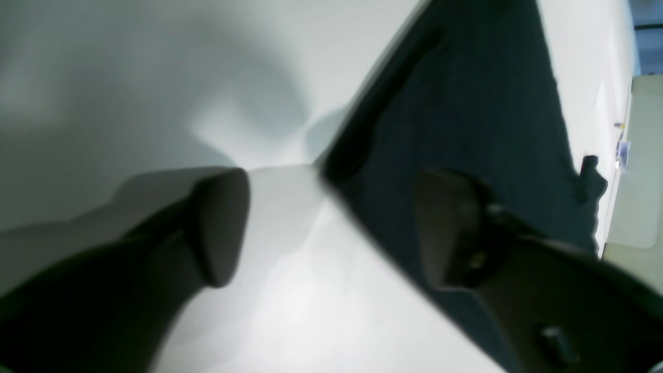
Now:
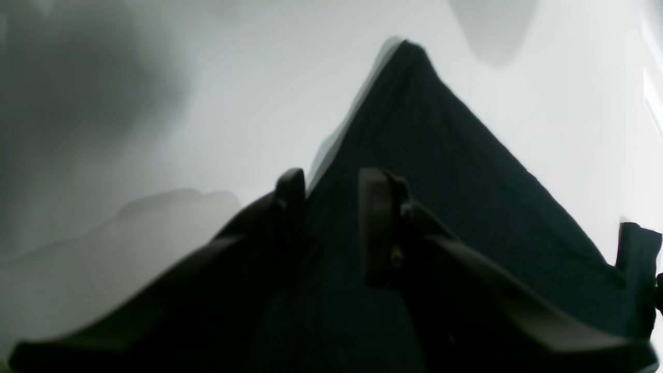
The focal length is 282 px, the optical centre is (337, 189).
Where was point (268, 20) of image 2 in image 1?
out of view
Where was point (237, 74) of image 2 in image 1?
out of view
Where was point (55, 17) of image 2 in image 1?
out of view
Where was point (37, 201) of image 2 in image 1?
out of view
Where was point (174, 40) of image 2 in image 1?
out of view
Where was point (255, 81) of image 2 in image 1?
out of view
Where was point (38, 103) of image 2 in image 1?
out of view
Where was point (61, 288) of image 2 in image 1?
out of view
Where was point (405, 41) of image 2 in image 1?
out of view
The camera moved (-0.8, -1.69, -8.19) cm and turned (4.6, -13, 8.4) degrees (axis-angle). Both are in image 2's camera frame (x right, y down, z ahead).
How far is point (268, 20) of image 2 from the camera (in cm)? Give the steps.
In image 1: out of view, so can't triangulate
Depth ≈ 20.8 cm
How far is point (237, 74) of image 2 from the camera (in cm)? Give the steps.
In image 1: out of view, so can't triangulate
Depth ≈ 19.4 cm
